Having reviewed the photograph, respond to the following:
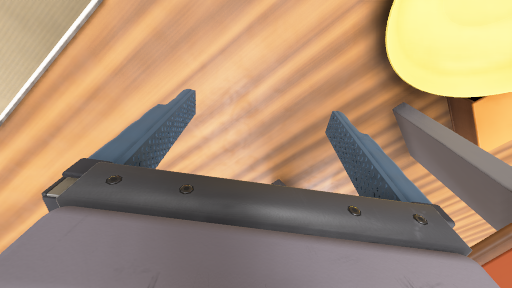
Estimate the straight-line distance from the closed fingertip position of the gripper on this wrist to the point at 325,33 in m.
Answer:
0.193

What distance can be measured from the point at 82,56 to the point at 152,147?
276 millimetres

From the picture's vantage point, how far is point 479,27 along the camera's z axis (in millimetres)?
310

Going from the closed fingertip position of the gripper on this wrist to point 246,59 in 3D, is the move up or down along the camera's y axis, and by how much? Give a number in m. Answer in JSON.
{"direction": "up", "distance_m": 0.096}

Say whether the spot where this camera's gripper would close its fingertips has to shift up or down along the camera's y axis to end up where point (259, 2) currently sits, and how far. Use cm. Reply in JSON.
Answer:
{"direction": "up", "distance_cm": 15.6}

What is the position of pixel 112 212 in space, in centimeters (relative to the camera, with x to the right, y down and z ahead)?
(-4.1, 1.9, 6.1)

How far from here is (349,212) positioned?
0.074 meters

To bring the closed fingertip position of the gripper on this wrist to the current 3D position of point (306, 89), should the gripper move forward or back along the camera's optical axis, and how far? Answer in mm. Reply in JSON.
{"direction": "forward", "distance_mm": 153}

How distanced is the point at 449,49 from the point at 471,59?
0.119ft

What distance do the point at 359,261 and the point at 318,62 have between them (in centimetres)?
32.8

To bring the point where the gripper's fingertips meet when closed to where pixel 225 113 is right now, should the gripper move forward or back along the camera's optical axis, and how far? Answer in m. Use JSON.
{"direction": "forward", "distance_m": 0.161}

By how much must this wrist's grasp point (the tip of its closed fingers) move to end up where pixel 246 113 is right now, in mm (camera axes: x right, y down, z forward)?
(-23, -22, 165)

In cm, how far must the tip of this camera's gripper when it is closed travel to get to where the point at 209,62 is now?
16.1

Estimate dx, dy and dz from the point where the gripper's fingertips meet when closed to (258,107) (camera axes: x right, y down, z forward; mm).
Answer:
(-2, -32, 161)

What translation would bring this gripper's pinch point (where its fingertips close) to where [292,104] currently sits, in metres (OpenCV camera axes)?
(0.057, -0.038, 0.166)

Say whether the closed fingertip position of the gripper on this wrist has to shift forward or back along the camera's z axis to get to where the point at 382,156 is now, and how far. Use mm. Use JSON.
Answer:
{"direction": "back", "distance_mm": 70}

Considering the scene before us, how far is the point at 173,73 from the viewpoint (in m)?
0.320

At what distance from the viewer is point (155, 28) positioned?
0.285 m

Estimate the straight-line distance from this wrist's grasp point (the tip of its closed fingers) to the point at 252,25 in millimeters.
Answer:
161

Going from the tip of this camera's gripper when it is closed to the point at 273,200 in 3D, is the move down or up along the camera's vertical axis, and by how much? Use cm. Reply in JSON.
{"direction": "down", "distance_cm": 5.0}
